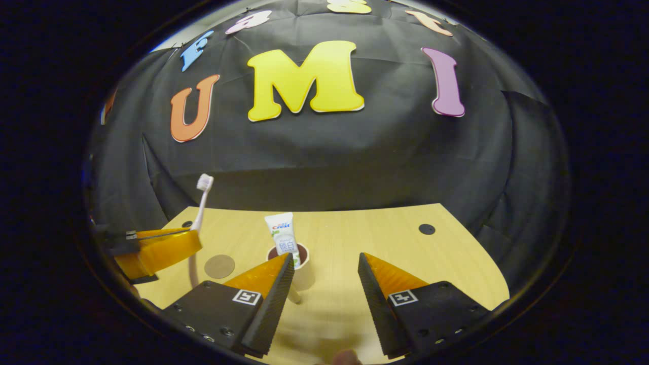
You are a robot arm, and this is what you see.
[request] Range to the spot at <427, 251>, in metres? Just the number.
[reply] 0.333
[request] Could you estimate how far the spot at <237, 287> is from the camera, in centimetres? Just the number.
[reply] 7.5
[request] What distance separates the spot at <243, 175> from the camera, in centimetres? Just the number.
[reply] 51.3
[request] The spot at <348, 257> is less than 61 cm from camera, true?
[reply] Yes
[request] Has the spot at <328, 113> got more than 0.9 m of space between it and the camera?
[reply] No
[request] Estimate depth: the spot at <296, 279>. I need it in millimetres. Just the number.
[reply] 239
